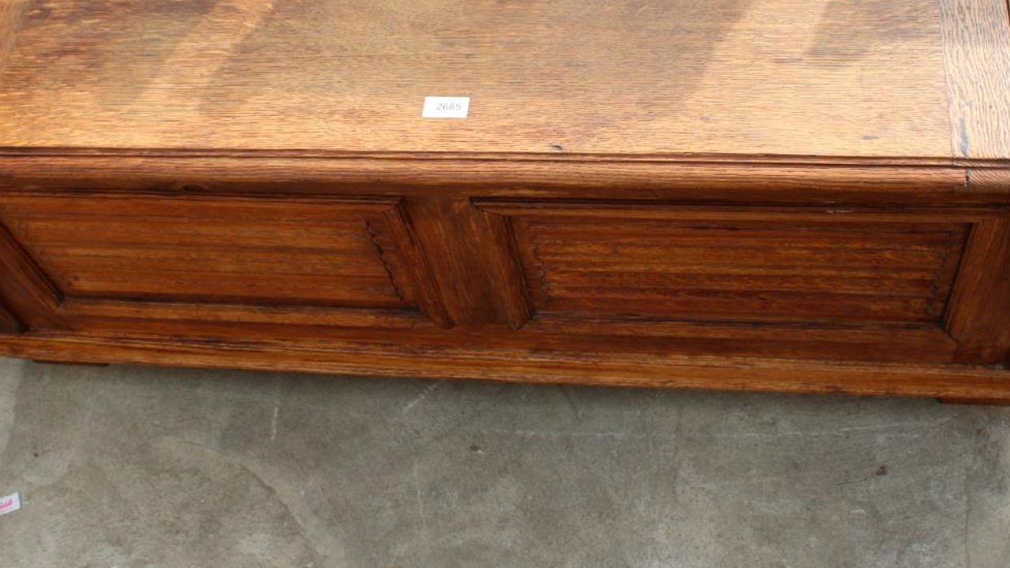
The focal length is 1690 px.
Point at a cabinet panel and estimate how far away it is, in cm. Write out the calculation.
Location: (732, 262)
Endpoints: (519, 257), (956, 271)
Apparent size = √((956 - 519)² + (271 - 257)²) = 437 px
Physical size ≈ 42.9 cm
Depth = focal length · physical size / apparent size = 1690 · 42.9 / 437 = 165.9 cm
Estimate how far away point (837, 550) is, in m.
1.783
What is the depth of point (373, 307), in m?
1.814
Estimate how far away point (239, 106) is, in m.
1.598
